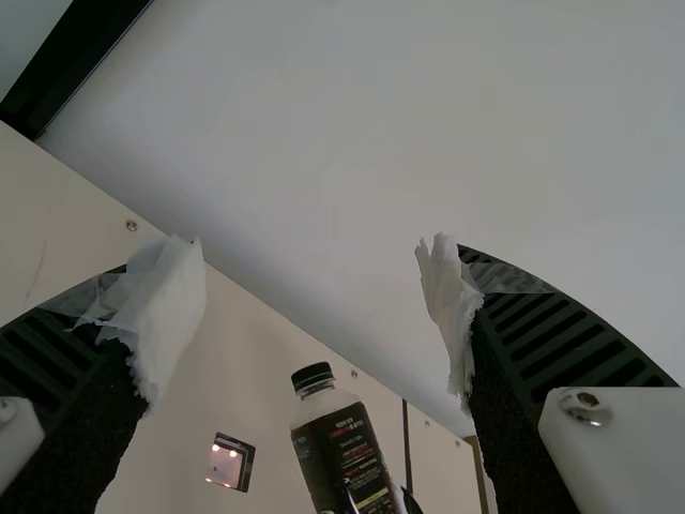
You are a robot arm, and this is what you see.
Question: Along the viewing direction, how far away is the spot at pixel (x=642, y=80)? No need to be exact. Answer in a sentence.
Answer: The depth of the spot at pixel (x=642, y=80) is 17 in.

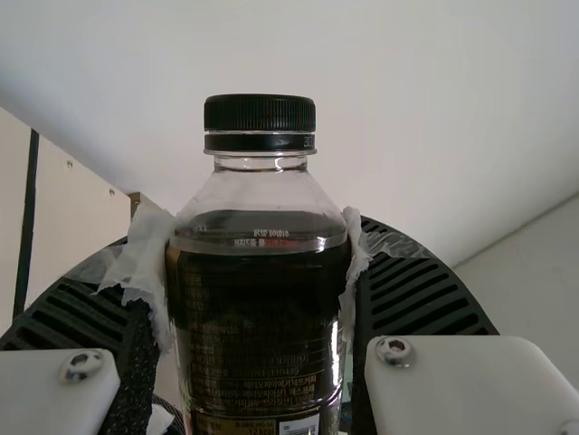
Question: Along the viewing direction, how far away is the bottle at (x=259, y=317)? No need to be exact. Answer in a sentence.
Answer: The depth of the bottle at (x=259, y=317) is 4 in.

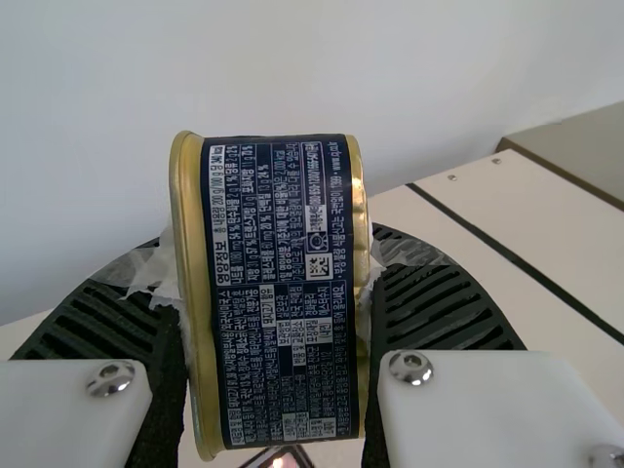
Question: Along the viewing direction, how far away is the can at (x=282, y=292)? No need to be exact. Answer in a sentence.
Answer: The depth of the can at (x=282, y=292) is 4 in.

